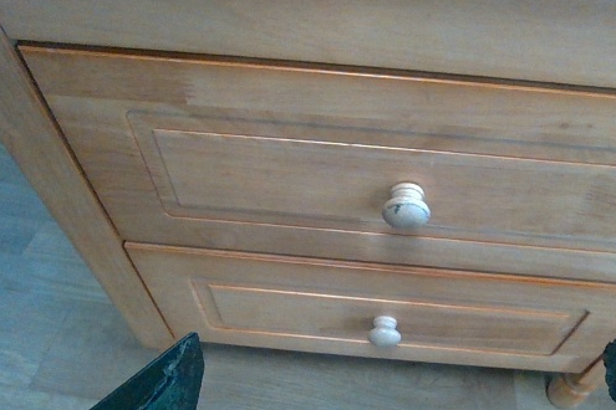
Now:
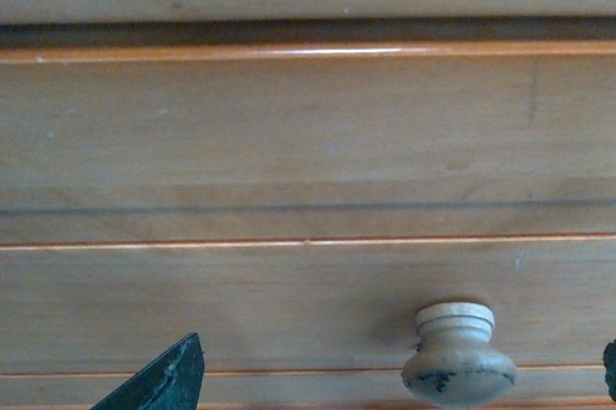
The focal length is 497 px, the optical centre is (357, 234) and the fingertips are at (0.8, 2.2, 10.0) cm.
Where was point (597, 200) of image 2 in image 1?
[456, 135]
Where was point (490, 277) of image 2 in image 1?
[421, 171]
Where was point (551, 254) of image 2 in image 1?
[444, 160]
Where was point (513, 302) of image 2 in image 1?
[432, 187]
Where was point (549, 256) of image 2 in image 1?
[443, 161]
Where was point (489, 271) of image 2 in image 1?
[420, 167]
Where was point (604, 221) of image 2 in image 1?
[462, 146]
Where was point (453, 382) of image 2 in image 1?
[401, 209]
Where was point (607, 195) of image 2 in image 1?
[459, 133]
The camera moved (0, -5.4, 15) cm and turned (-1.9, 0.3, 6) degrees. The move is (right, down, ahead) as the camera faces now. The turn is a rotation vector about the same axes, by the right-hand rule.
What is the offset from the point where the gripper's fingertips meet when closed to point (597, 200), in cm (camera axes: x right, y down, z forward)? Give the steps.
Match in image 1: (456, 135)
Lens distortion: small
Without the rotation = (456, 135) rotated by (1.9, -0.3, -6) degrees = (442, 108)
Parallax in x = 442 - 597 = -155 px
Pixels from centre = 442 - 357 = 85 px
Depth = (focal length · move right - pixels from centre · move ahead) / parallax = (497 · 0 - 85 · 15) / (-155) = (0 - 1275) / (-155) = -1275 / (-155) = 8.2 cm
Right of the camera = (x - centre x) · depth / focal length = (597 - 357) · 8.2 / 497 = 4.0 cm
Down from the camera = (y - centre y) · depth / focal length = (200 - 234) · 8.2 / 497 = -0.6 cm
From the fingertips = (right, down, depth) - fingertips = (4.0, -0.6, 8.2) - (0.8, 2.2, 10.0) = (3.2, -2.8, -1.8) cm
Between the fingers? no
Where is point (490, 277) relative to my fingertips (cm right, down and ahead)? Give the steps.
Match in image 1: (421, 171)
Lens distortion: small
Without the rotation = (421, 171) rotated by (1.9, -0.3, -6) degrees = (411, 148)
Parallax in y = 148 - 277 = -129 px
Pixels from centre = 148 - 234 = -86 px
Depth = (focal length · move down - pixels from centre · move ahead) / parallax = (497 · (-5.4) - (-86) · 15) / (-129) = (-2683.8 - (-1290)) / (-129) = -1393.8 / (-129) = 10.8 cm
Right of the camera = (x - centre x) · depth / focal length = (490 - 357) · 10.8 / 497 = 2.9 cm
Down from the camera = (y - centre y) · depth / focal length = (277 - 234) · 10.8 / 497 = 0.9 cm
From the fingertips = (right, down, depth) - fingertips = (2.9, 0.9, 10.8) - (0.8, 2.2, 10.0) = (2.1, -1.3, 0.8) cm
Between the fingers? maybe
